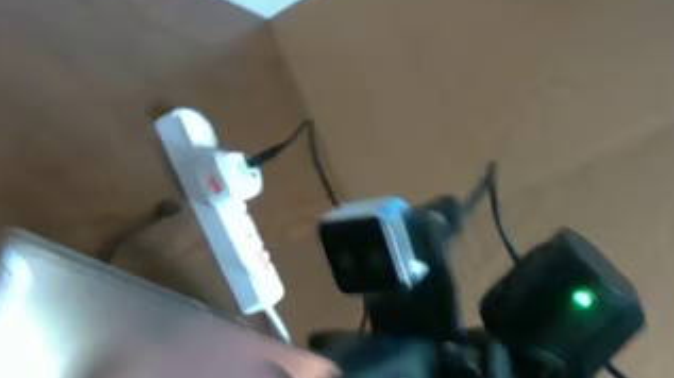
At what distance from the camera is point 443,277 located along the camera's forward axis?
0.330 m

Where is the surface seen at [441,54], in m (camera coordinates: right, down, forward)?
(0.155, -0.196, 1.022)

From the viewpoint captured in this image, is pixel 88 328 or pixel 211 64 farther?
pixel 211 64

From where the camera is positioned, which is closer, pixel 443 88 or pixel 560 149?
pixel 560 149

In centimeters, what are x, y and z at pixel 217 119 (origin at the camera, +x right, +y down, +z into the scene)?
(-13.0, -7.6, 81.5)

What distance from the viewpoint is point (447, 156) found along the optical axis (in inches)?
40.19

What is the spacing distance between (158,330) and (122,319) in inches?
0.52

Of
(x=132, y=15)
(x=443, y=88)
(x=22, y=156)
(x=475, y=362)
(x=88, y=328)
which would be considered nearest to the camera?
(x=88, y=328)

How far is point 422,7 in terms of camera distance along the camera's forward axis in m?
1.031

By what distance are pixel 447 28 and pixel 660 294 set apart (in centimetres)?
48.8

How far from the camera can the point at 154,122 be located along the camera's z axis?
0.695 meters

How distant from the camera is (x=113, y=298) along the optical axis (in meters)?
0.209

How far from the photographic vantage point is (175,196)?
666 millimetres

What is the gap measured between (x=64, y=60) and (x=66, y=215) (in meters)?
0.158

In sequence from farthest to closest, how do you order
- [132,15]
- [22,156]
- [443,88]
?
[443,88], [132,15], [22,156]

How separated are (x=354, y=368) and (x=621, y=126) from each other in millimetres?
767

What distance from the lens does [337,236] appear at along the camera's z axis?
32.9 cm

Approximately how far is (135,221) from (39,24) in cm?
17.9

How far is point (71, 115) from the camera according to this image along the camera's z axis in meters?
0.592

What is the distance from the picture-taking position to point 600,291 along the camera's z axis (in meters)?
0.343

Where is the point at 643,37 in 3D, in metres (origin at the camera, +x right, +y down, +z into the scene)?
(0.418, -0.209, 0.913)

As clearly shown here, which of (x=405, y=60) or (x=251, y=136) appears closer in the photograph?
(x=251, y=136)

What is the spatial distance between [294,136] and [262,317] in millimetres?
363
